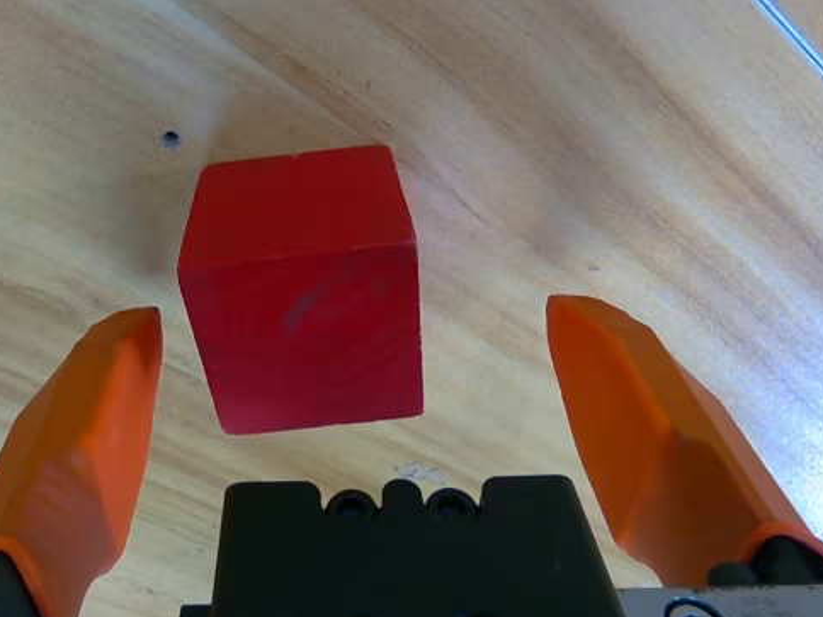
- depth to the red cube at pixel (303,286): 11.0 centimetres
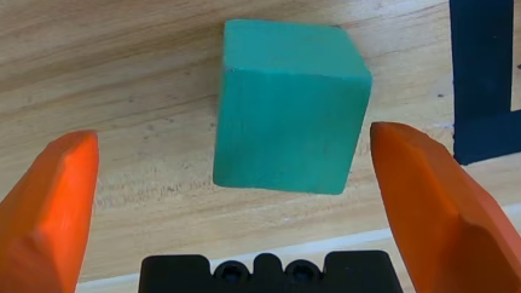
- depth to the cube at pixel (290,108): 13.2 centimetres
